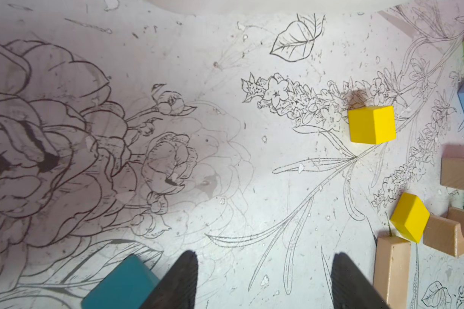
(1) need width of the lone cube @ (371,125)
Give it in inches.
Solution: 1.4in wide.
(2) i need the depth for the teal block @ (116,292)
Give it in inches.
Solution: It's about 4.8in away.
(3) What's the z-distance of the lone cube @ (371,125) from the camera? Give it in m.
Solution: It's about 0.192m away.
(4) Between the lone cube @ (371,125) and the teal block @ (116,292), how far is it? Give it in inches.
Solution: Somewhere around 7.2in.
